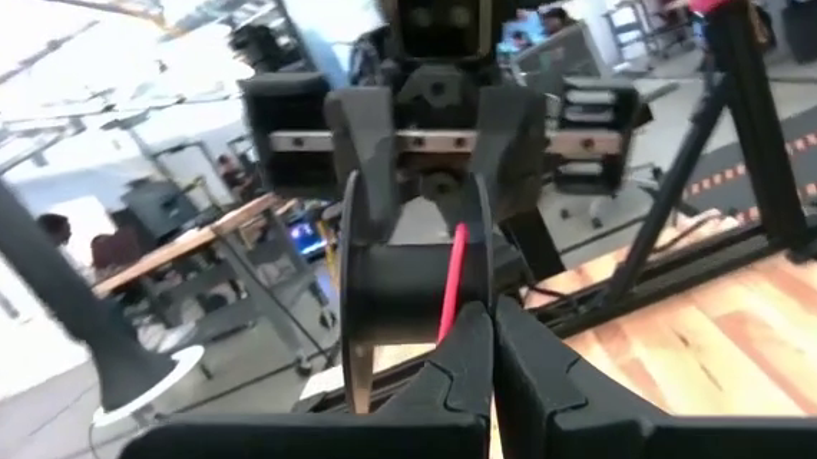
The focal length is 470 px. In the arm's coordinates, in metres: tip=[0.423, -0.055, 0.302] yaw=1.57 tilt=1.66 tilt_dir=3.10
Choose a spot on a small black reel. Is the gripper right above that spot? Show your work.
Small black reel: at (404, 293)
Where the gripper would land: below the picture
Gap right in the picture: about -0.019 m
Gap up in the picture: about 0.012 m
Picture right, in the arm's axes = (cos(yaw), sin(yaw)) = (cos(1.57), sin(1.57)) = (0.001, 1.000)
Picture up, in the arm's axes = (-sin(yaw), cos(yaw)) = (-1.000, 0.001)
Move = gap right * picture right + gap up * picture up = -0.019 * (0.001, 1.000) + 0.012 * (-1.000, 0.001) = (-0.012, -0.019) m
New position = tip + move = (0.423, -0.055) + (-0.012, -0.019) = (0.411, -0.074) m
Length of the move = sqrt((-0.012)^2 + (-0.019)^2) = 0.022 m
Lined up (within 0.02 m)? 0.022 >= 0.02, so no
